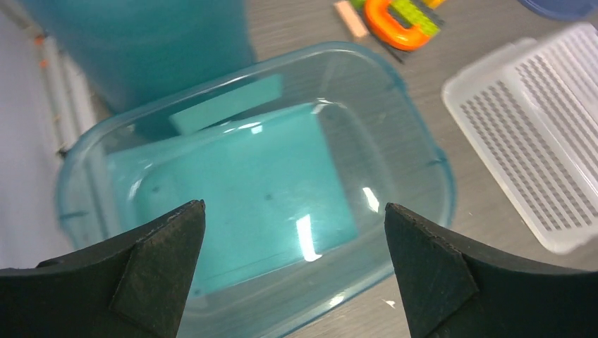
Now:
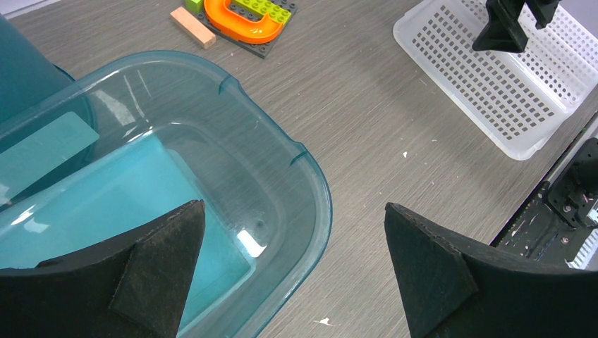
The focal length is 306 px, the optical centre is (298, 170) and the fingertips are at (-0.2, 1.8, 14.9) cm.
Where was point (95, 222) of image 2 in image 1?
[259, 158]
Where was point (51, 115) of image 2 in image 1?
[266, 73]
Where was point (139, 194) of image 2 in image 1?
[292, 148]
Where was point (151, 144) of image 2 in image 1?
[309, 111]
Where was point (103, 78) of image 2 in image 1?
[308, 55]
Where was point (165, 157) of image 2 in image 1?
[315, 124]
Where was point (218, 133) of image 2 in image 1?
[362, 118]
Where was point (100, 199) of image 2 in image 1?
[266, 142]
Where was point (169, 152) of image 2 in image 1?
[319, 121]
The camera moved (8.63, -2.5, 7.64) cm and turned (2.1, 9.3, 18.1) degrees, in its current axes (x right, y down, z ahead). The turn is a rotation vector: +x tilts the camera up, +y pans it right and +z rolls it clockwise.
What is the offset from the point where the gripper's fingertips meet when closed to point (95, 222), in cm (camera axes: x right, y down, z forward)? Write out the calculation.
Same point in image 1: (259, 158)
Lens distortion: small
With the camera's turn undone = (259, 158) rotated by (-2.1, -9.3, -18.1) degrees = (208, 190)
Shift in x = 208 - 95 = 113 px
Pixels from centre = 208 - 298 = -90 px
Depth = (focal length * move right - pixels from centre * move ahead) / shift = (306 * 8.63 - (-90) * 7.64) / 113 = (2640.78 - (-687.6)) / 113 = 3328.38 / 113 = 29.5 cm
Right of the camera ≈ -19.9 cm
Down from the camera ≈ 5.0 cm
Offset = (right, down, depth) - fingertips = (-19.9, 5.0, 29.5) - (-0.2, 1.8, 14.9) = (-19.7, 3.2, 14.6) cm
Between the fingers? no
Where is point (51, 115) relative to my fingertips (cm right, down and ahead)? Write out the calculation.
Same point in image 1: (266, 73)
Lens distortion: small
With the camera's turn undone = (266, 73) rotated by (-2.1, -9.3, -18.1) degrees = (188, 105)
Shift in x = 188 - 51 = 137 px
Pixels from centre = 188 - 298 = -110 px
Depth = (focal length * move right - pixels from centre * move ahead) / shift = (306 * 8.63 - (-110) * 7.64) / 137 = (2640.78 - (-840.4)) / 137 = 3481.18 / 137 = 25.4 cm
Right of the camera ≈ -20.9 cm
Down from the camera ≈ -4.7 cm
Offset = (right, down, depth) - fingertips = (-20.9, -4.7, 25.4) - (-0.2, 1.8, 14.9) = (-20.7, -6.5, 10.5) cm
Between the fingers? no
